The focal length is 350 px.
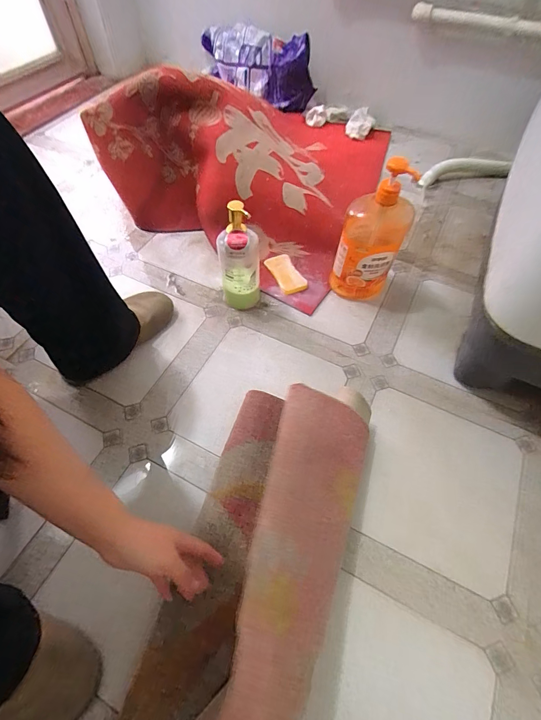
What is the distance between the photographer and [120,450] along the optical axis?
1.822 feet

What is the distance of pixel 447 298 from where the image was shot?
0.74 m

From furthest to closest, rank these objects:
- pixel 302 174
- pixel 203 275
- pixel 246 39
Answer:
1. pixel 246 39
2. pixel 302 174
3. pixel 203 275

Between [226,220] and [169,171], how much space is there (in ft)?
0.63

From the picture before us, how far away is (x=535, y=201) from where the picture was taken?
48.5cm

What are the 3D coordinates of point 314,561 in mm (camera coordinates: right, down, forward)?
(49, 227, 392)

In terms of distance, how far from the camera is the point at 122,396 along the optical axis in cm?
61.1

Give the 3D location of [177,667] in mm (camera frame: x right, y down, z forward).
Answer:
(-105, 349, 396)

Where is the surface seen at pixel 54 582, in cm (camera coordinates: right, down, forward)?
(-28.6, 29.4, 46.0)

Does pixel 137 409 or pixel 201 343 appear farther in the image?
pixel 201 343

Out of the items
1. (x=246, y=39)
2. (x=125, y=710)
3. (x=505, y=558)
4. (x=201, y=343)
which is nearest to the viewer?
(x=125, y=710)

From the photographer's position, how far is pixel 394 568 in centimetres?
47.5

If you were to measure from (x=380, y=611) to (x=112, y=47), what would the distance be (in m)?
1.83

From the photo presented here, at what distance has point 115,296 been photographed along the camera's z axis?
0.55m

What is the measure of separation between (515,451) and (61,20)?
186.5 cm

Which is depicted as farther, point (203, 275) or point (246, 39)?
point (246, 39)

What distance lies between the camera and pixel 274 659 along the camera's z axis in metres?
0.31

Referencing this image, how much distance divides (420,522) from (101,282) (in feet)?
1.92

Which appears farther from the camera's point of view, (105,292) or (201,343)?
(201,343)

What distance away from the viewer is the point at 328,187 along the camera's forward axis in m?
1.04

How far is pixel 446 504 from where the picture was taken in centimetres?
51.7

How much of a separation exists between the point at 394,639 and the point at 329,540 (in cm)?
15.6

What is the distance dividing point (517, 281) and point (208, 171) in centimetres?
67.7
